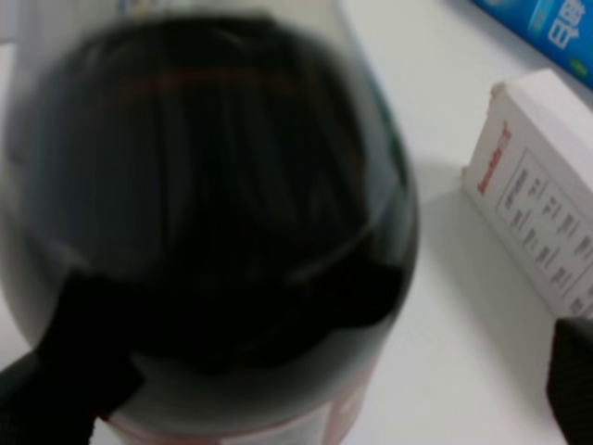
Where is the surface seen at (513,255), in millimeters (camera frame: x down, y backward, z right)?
(14, -266, 100)

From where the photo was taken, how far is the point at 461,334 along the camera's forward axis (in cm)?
24.4

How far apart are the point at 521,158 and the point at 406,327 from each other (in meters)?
0.09

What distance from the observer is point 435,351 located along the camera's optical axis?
0.24 m

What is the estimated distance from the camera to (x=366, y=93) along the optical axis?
32.5cm

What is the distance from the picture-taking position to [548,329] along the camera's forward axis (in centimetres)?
24.9

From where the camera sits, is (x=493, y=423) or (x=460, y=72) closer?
(x=493, y=423)

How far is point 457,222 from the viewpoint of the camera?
0.28 m

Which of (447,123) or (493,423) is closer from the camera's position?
(493,423)

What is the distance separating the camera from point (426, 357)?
23.7 centimetres

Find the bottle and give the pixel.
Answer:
(213, 213)

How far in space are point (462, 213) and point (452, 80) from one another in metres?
0.10

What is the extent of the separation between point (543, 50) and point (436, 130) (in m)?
0.10

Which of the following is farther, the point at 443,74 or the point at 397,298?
the point at 443,74

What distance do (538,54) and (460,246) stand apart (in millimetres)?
159

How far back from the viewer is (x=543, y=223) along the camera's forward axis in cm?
24.0

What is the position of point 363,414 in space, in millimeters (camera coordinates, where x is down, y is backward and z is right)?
(74, -221, 25)

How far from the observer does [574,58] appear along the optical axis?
1.097ft
